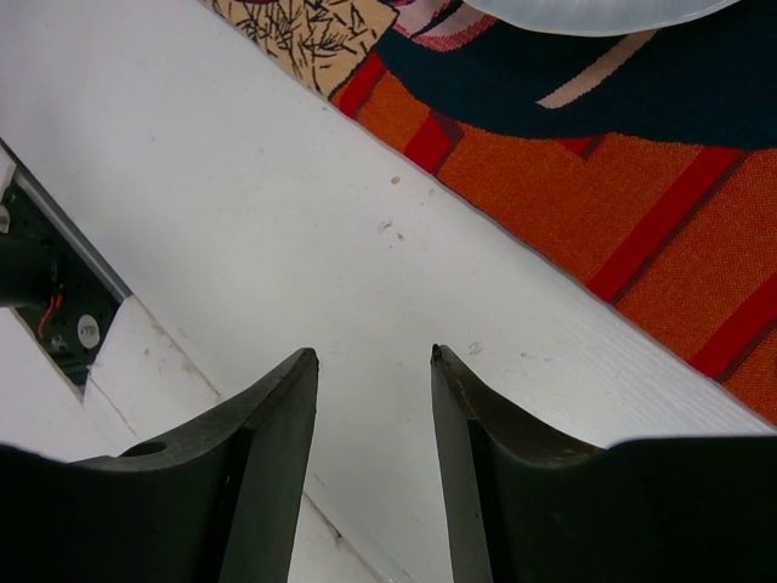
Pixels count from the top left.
jaw tip to the placemat @ (622, 152) distance: 15.7 cm
